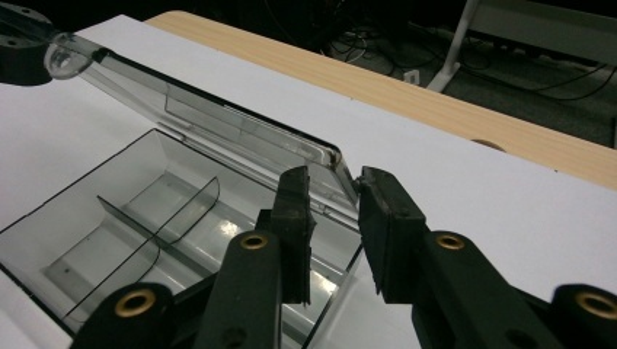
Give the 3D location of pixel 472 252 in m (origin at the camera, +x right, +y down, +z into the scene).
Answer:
(0.033, 0.016, 0.063)

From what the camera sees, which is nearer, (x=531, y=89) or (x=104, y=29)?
(x=104, y=29)

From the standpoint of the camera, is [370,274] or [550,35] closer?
[370,274]

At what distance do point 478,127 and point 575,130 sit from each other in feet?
4.32

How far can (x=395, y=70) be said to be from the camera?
1547 millimetres

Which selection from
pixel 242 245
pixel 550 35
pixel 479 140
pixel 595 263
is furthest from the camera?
pixel 550 35

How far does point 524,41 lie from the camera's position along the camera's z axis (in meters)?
1.27

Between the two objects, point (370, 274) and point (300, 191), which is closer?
point (300, 191)

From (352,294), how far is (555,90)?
1.76 metres

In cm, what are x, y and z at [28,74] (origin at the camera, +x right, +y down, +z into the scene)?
(-13.6, -4.8, 15.3)

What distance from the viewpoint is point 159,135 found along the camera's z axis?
24.5 centimetres

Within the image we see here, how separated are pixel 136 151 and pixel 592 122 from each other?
1.73m

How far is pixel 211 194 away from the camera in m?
0.24

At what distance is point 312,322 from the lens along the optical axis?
19.3cm

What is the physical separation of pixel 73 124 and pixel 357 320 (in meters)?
0.32

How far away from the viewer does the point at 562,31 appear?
1184 mm

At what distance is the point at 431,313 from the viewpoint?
0.06m

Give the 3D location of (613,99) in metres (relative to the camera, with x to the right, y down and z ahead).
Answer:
(1.384, -0.337, 1.427)

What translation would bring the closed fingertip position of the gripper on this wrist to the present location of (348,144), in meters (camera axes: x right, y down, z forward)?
(0.030, -0.034, 0.187)

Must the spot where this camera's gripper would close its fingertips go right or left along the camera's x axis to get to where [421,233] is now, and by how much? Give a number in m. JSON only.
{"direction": "right", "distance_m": 0.017}

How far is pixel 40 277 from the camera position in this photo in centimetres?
21.0

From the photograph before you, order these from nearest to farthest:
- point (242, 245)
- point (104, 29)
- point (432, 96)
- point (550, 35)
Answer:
1. point (242, 245)
2. point (432, 96)
3. point (104, 29)
4. point (550, 35)

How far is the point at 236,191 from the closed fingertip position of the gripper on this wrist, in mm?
139

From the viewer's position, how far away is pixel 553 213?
24.8 centimetres

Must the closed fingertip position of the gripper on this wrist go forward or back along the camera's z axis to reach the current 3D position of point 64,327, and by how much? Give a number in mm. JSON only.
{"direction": "forward", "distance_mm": 37}

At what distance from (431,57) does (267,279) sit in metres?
1.81

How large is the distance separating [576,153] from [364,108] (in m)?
0.23
